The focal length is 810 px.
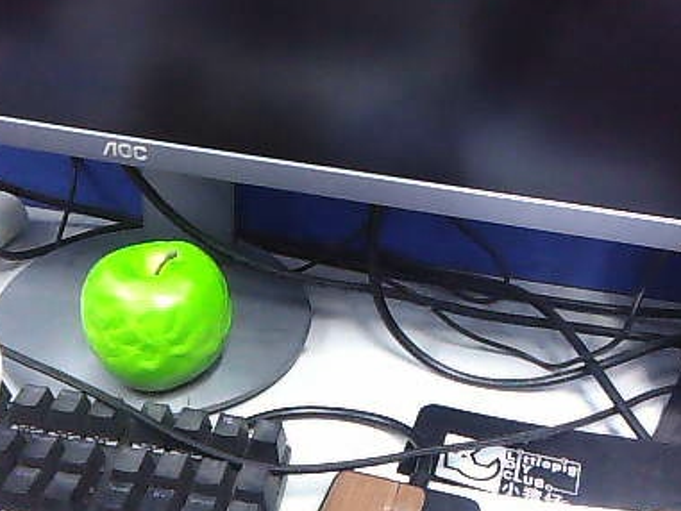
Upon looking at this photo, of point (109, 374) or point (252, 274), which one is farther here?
point (252, 274)

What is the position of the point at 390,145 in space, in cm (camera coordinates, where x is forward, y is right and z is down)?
(39.7, 2.4, -5.4)

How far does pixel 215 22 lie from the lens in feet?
1.255

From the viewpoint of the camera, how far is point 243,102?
0.399 meters

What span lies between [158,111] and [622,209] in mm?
234

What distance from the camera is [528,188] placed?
394 millimetres

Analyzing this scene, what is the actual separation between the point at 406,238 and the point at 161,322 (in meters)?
0.239

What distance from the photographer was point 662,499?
0.419 metres

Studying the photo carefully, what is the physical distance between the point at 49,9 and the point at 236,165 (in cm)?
11.7

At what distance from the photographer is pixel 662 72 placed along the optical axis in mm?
358

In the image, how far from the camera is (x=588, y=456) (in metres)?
0.443

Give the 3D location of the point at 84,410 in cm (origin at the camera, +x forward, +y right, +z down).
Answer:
(39.9, -12.6, 7.6)

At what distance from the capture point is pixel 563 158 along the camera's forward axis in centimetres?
38.4

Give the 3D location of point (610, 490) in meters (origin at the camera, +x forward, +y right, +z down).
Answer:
(0.425, 0.139, 0.122)

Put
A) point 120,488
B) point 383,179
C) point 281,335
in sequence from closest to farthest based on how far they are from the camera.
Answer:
point 120,488, point 383,179, point 281,335

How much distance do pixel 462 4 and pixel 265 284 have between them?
255mm

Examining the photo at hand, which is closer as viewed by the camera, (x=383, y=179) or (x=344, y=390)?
(x=383, y=179)

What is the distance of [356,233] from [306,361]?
0.122 metres

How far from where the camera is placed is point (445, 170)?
39.7 centimetres

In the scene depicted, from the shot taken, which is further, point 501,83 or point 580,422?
point 580,422

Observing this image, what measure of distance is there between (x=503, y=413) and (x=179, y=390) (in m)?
0.188

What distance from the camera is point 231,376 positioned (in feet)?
1.541

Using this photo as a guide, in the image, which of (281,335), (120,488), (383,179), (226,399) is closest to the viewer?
(120,488)
